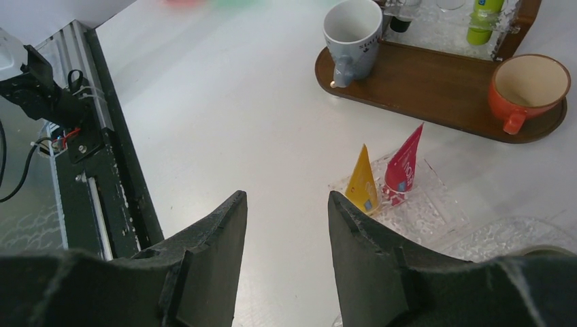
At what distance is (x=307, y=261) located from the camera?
0.366 metres

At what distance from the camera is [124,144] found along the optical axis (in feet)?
1.737

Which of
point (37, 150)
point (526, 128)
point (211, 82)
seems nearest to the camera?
point (526, 128)

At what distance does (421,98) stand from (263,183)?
0.241m

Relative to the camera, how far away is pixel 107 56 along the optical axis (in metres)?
0.631

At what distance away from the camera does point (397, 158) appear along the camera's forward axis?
0.236 meters

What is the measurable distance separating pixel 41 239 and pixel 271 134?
1.417 feet

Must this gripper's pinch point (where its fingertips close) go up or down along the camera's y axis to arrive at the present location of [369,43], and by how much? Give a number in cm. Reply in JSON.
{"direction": "up", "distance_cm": 15.3}

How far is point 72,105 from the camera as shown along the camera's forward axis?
53.3 cm

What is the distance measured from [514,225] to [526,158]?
0.270 feet

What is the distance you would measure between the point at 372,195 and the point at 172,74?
0.450 m

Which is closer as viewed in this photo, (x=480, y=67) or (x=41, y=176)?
(x=480, y=67)

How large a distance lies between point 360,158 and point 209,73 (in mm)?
385

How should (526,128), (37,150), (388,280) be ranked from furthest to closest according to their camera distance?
(37,150), (526,128), (388,280)

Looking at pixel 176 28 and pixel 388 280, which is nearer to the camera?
pixel 388 280

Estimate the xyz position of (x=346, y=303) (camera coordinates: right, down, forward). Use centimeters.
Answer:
(1.9, 4.9, 10.1)

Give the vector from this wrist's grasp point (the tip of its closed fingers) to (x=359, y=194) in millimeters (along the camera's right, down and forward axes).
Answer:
(62, 10, 110)

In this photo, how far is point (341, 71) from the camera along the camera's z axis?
13.54 inches

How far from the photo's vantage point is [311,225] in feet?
1.250

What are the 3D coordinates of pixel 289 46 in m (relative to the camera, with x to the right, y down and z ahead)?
(-0.003, -0.198, 0.497)

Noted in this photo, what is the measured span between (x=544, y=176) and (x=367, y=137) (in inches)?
8.01

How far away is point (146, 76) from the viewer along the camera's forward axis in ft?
1.874

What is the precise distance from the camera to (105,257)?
44.6cm

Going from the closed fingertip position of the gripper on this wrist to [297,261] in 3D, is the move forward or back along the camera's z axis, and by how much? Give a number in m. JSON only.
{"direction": "forward", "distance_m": 0.220}

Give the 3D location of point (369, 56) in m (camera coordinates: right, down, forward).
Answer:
(0.096, -0.130, 0.356)

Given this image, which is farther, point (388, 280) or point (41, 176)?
point (41, 176)

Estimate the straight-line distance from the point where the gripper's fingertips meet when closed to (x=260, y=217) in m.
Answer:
0.264
